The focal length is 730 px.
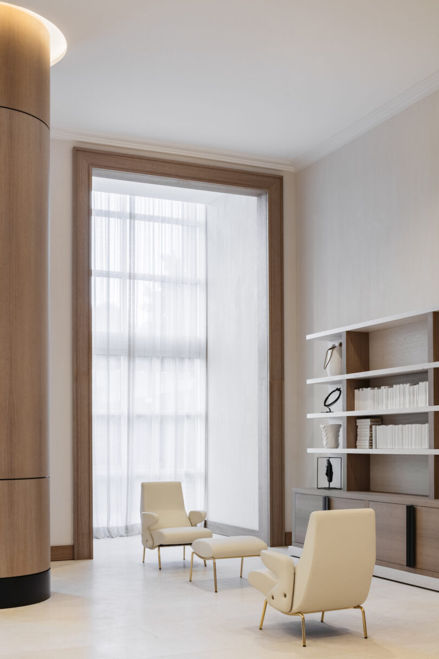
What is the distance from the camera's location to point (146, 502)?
748 cm

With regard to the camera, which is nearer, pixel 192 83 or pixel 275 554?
pixel 275 554

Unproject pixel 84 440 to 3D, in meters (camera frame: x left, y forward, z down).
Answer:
(1.40, 7.61, 1.15)

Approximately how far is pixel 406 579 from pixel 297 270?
401 cm

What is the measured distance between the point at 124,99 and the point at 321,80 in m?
1.89

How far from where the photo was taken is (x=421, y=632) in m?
4.61

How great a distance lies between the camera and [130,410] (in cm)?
990

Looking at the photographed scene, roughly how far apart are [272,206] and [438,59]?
9.61 ft

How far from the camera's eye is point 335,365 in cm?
756

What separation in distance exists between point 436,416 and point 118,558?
3.63 metres

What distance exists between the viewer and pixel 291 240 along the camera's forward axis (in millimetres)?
8898

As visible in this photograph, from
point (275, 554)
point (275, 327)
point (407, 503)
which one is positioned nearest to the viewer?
point (275, 554)

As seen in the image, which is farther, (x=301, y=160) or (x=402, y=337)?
(x=301, y=160)

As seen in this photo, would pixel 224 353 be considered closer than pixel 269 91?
No

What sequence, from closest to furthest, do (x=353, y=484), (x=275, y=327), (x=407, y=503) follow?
(x=407, y=503) → (x=353, y=484) → (x=275, y=327)

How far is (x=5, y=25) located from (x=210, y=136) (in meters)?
2.93

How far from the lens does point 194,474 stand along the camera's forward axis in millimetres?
10234

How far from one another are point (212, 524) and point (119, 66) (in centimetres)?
616

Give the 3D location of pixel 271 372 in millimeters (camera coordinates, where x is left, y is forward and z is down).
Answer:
(-606, 8586, 501)

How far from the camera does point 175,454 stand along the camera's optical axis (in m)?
10.1

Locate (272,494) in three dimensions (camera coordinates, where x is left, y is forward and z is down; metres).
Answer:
(-0.61, 8.45, 1.90)

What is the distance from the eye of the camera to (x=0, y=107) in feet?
18.0

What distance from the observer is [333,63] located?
640cm
